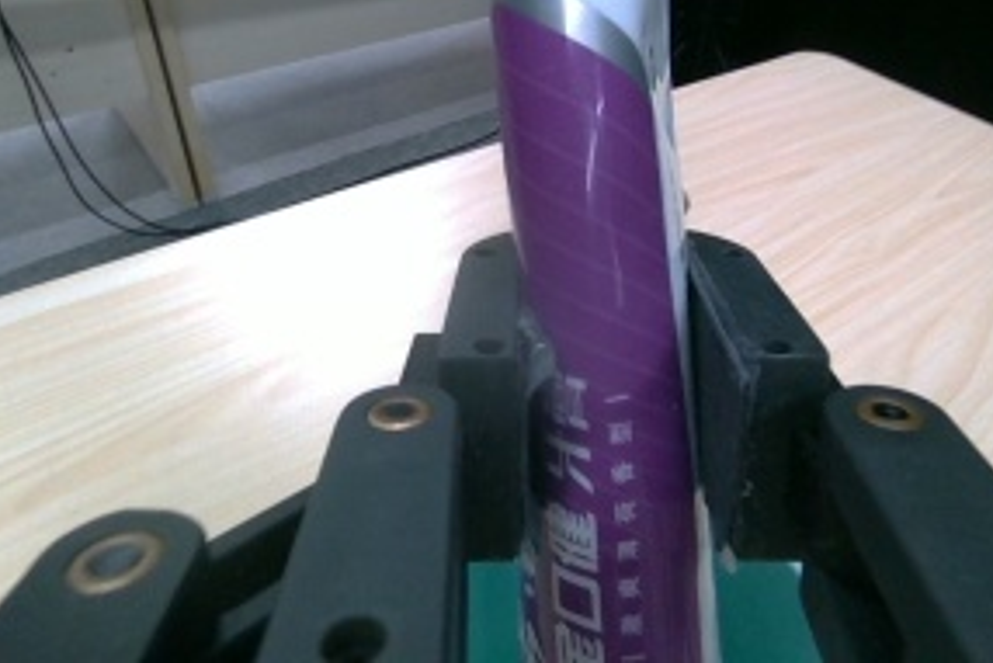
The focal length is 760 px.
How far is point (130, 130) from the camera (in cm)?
162.2
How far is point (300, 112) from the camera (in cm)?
167.7
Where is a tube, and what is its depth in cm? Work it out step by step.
Location: (585, 227)
Endpoints: (518, 250), (681, 242)
Apparent size = √((681 − 518)² + (250 − 242)²) = 163 px
Real size ≈ 1.9 cm
Depth = focal length × real size / apparent size = 760 × 1.9 / 163 = 8.9 cm
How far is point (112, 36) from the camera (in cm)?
119.9
